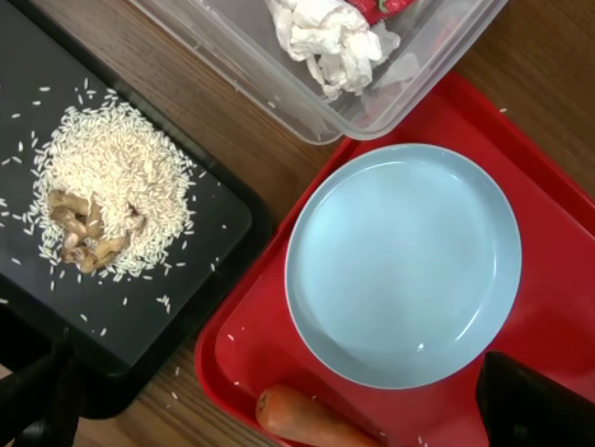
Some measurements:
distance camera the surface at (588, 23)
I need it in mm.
339
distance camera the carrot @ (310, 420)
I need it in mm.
299
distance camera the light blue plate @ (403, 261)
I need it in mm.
328
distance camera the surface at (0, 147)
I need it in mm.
270
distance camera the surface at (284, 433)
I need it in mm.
294
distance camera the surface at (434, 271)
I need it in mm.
334
